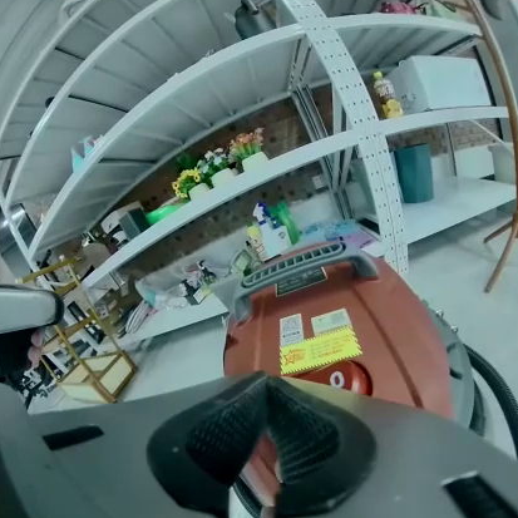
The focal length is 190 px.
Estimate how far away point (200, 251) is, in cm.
139.4
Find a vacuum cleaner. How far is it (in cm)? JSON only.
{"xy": [333, 291], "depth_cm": 18.4}
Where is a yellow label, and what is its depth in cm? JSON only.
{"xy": [333, 346], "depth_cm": 13.8}
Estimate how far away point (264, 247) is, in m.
0.915
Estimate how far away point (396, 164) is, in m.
0.779
